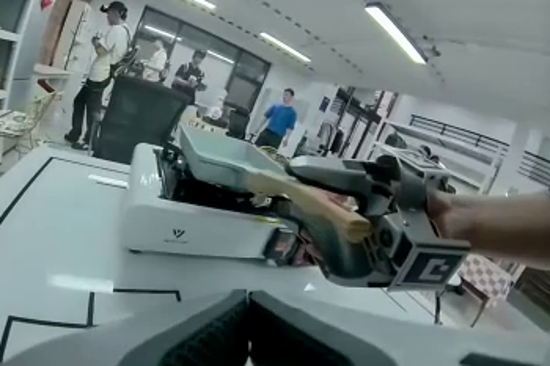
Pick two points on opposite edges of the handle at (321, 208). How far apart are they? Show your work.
Physical size: about 14.4 cm
Endpoints: (248, 171), (369, 233)
Apparent size = sqrt((369 - 248)^2 + (233 - 171)^2) = 136 px
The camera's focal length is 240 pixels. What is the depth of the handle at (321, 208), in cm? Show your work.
Distance = focal length * physical size / apparent size = 240 * 14.4 / 136 = 25.4 cm
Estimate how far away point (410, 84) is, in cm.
388.3
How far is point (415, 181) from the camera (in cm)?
19.8
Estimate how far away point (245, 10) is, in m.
3.864
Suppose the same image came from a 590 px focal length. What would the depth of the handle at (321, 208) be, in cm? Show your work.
Distance = focal length * physical size / apparent size = 590 * 14.4 / 136 = 62.5 cm
